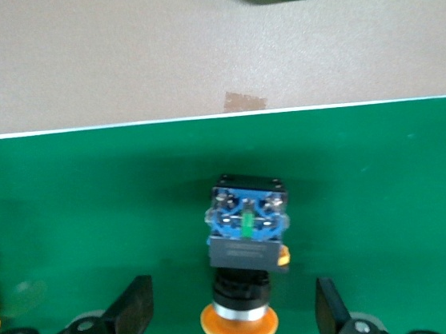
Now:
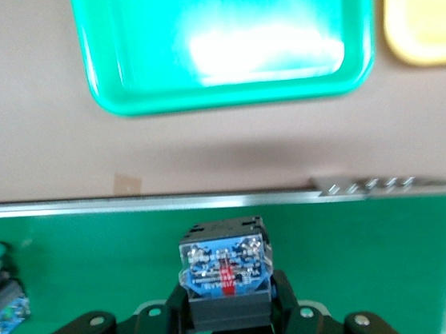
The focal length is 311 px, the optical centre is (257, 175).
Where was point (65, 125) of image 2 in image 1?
[156, 17]
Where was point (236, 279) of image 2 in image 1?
moved
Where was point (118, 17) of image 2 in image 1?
out of view
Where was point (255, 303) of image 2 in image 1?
moved
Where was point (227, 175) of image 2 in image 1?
[393, 88]
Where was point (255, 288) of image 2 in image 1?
moved
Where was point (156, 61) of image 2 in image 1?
out of view
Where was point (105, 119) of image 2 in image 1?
[218, 6]
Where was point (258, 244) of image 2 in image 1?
moved
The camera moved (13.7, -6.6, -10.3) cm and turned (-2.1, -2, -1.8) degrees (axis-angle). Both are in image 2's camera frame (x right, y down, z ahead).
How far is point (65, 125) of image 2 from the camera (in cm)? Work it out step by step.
Match in image 1: (156, 17)
Lens distortion: small
Corrected for the turn = (156, 17) rotated by (2.1, 2, 1.8) degrees = (171, 1)
Shift in y = 1 - 125 = -124 px
Pixels from centre = 1 - 175 = -174 px
Depth = (focal length · move down - pixels from centre · move ahead) / shift = (311 · (-6.6) - (-174) · (-10.3)) / (-124) = (-2052.6 - 1792.2) / (-124) = -3844.8 / (-124) = 31.0 cm
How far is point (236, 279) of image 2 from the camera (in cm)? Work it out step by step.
Match in image 1: it moved, so can't triangulate
Estimated depth ≈ 12.6 cm
